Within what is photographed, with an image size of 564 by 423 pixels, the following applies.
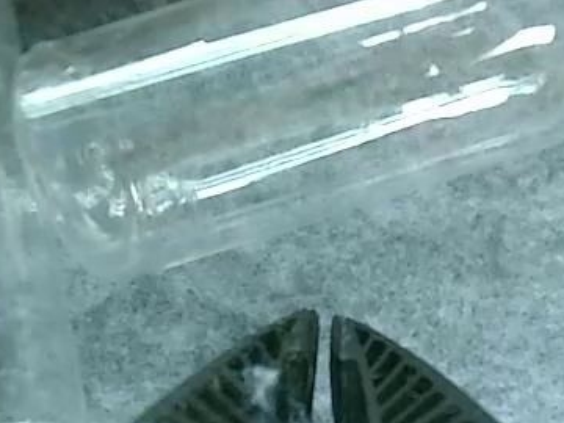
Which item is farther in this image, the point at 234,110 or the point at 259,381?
the point at 234,110

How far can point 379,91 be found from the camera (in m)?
0.140

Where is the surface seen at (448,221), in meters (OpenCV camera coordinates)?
(0.032, 0.002, 0.135)

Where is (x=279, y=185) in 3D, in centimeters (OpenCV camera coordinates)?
(0.0, -0.5, 14.1)

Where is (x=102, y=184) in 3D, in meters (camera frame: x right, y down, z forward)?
(-0.035, -0.006, 0.147)

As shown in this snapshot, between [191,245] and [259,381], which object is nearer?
[259,381]

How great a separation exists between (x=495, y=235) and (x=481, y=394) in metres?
0.030

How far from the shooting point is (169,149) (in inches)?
5.76

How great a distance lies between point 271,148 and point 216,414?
0.194 feet

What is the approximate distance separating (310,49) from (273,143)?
0.068ft

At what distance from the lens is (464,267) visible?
0.134 m

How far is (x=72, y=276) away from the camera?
0.147m

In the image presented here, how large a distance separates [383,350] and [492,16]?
0.071 meters

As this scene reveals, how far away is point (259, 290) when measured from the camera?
140 mm

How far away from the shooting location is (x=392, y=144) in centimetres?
13.9

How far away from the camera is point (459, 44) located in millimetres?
138

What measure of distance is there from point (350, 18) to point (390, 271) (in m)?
0.052

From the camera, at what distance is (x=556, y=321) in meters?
0.129

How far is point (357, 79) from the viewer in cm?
14.1
